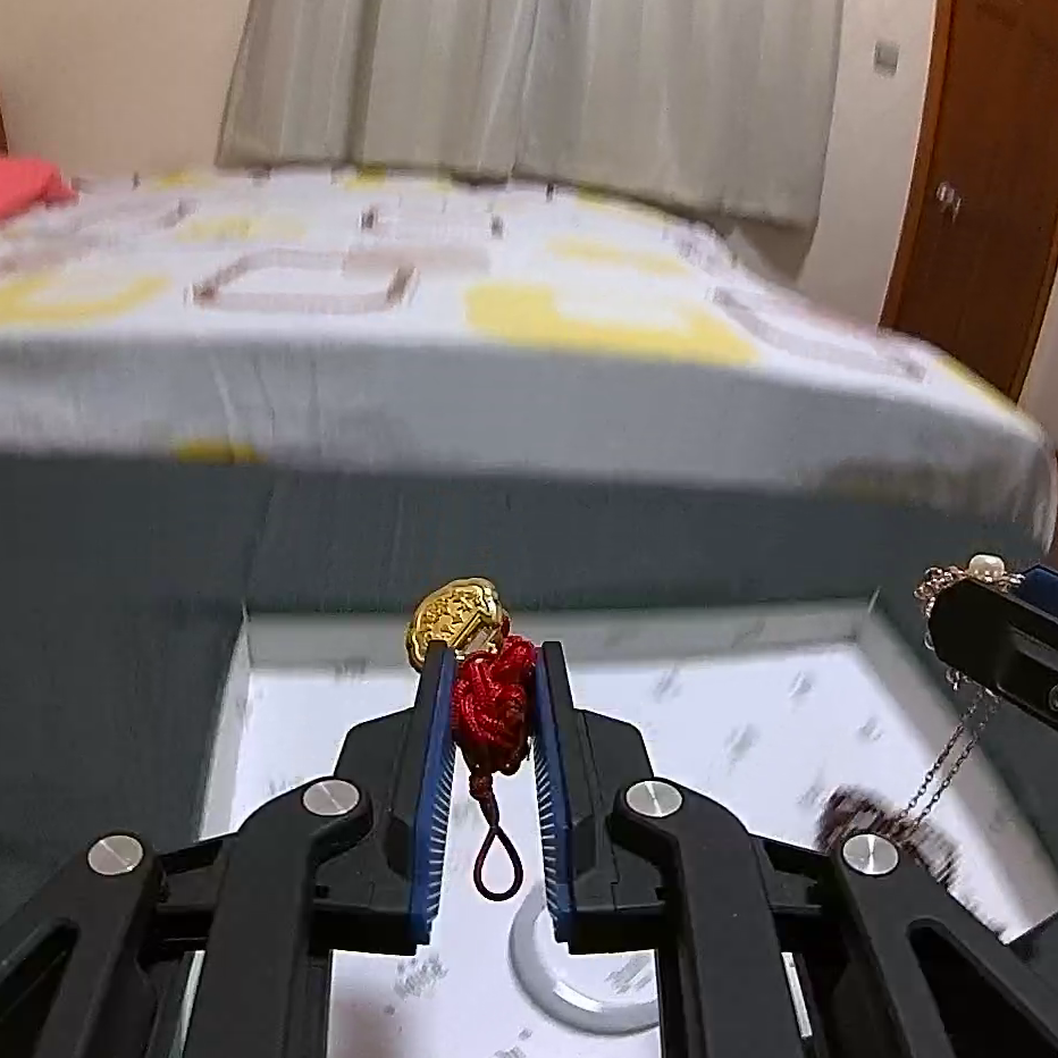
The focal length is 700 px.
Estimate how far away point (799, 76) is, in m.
1.571
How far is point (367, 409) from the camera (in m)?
0.526
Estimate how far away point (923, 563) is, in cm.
46.4
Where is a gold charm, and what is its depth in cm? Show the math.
Location: (460, 612)
Edge pixels: (406, 634), (501, 607)
Size in pixels = sqrt((501 - 406)**2 + (634 - 607)**2) = 99 px
Real size ~ 1.9 cm
Distance from the camera = focal length * real size / size in pixels = 700 * 1.9 / 99 = 13.4 cm
